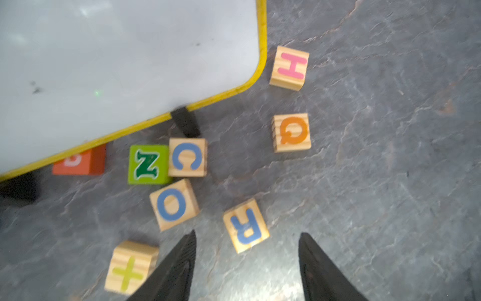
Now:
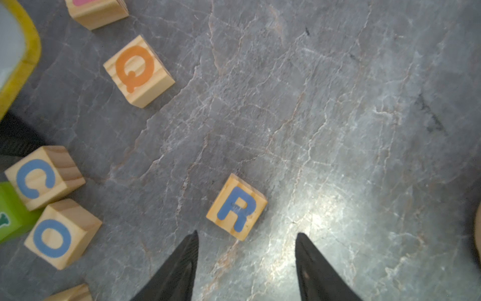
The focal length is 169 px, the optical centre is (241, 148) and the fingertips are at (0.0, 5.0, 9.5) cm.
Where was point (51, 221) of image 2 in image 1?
[178, 192]
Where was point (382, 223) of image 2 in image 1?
out of view
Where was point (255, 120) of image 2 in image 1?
[345, 210]
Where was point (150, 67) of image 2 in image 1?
[302, 137]
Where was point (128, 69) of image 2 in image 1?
[288, 129]
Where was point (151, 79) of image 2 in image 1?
[299, 145]
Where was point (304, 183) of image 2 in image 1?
[358, 280]
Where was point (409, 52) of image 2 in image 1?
[473, 233]
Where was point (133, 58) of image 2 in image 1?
[295, 124]
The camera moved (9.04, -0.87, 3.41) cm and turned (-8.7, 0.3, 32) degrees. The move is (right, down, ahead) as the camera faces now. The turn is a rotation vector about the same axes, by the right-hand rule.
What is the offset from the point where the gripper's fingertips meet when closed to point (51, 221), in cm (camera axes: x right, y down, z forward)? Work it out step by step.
Same point in image 1: (178, 192)
Lens distortion: small
Corrected for the turn = (178, 192) rotated by (8.7, -0.3, -32) degrees = (204, 192)
Shift in x = 204 − 51 = 153 px
Pixels from centre = 204 − 241 = -37 px
Depth = (focal length × move right − pixels from centre × move ahead) / shift = (169 × 9.04 − (-37) × 3.41) / 153 = (1527.76 − (-126.17)) / 153 = 1653.93 / 153 = 10.8 cm
Right of the camera ≈ -12.3 cm
Down from the camera ≈ 4.4 cm
Offset = (right, down, depth) − fingertips = (-12.3, 4.4, 10.8) − (0.0, 5.0, 9.5) = (-12.3, -0.6, 1.3) cm
Would closing now pinch that exact spot? no
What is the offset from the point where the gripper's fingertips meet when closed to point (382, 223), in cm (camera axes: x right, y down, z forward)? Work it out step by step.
Same point in image 1: out of view, so can't triangulate
Depth ≈ 12.3 cm
Right of the camera ≈ 10.3 cm
Down from the camera ≈ 5.2 cm
Offset = (right, down, depth) − fingertips = (10.3, 5.2, 12.3) − (0.0, 5.0, 9.5) = (10.3, 0.2, 2.8) cm
Would closing now pinch that exact spot? no
